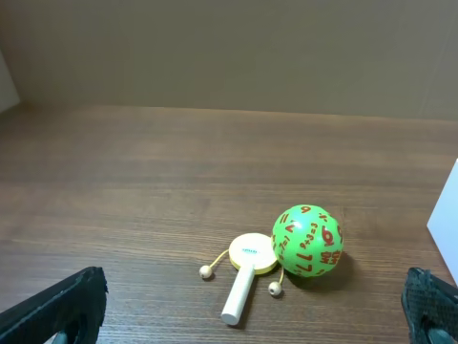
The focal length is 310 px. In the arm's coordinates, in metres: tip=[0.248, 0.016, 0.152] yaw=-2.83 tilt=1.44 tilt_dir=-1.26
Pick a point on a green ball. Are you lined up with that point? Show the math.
Green ball: at (307, 235)
Going straight down, the gripper lands: below the image
Error right in the image ~ 0.046 m
Error up in the image ~ 0.128 m
Image right, in the arm's axes = (cos(yaw), sin(yaw)) = (cos(-2.83), sin(-2.83)) = (-0.952, -0.307)
Image up, in the arm's axes = (-sin(yaw), cos(yaw)) = (0.307, -0.952)
Move = error right * image right + error up * image up = 0.046 * (-0.952, -0.307) + 0.128 * (0.307, -0.952) = (-0.004, -0.136) m
Goal = tip + move = (0.248, 0.016) + (-0.004, -0.136) = (0.244, -0.120) m
Length of the move = sqrt((-0.004)**2 + (-0.136)**2) = 0.136 m
Lined up (within 0.02 m)? 0.136 >= 0.02, so no
